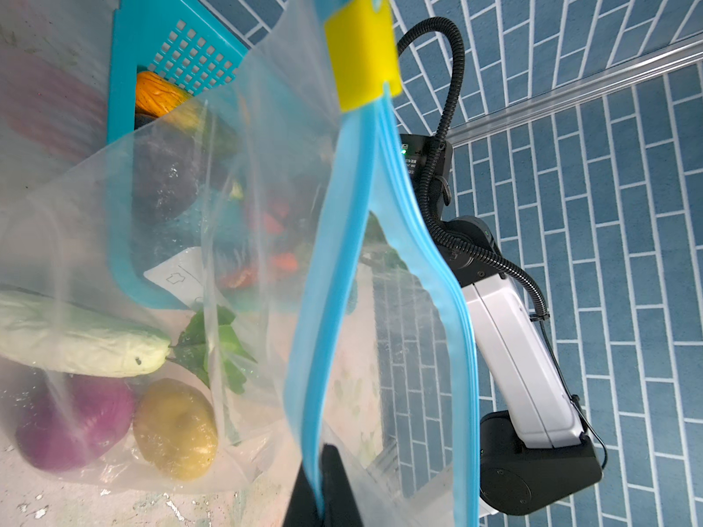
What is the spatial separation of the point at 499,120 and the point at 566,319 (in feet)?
1.440

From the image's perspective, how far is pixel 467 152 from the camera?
0.795 metres

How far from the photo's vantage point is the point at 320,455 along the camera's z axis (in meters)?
0.083

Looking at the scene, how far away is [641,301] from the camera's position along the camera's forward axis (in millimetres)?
619

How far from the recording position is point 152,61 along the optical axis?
29.6 centimetres

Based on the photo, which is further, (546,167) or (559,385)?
(546,167)

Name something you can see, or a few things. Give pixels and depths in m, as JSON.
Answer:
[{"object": "zipper", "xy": [320, 319], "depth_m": 0.067}]

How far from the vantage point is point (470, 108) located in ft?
2.360

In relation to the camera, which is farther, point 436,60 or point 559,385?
point 436,60

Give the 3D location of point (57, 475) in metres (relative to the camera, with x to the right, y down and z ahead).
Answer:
(-0.246, 0.165, 0.209)

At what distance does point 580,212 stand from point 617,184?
7.0 centimetres

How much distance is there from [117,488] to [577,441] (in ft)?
1.457

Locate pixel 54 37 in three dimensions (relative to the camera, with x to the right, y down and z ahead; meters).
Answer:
(-0.275, -0.196, 0.261)

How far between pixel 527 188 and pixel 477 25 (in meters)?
0.346

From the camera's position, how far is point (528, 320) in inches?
12.23

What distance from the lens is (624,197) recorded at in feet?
2.126

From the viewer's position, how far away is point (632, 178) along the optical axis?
645 millimetres

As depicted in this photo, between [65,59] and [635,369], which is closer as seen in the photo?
[65,59]
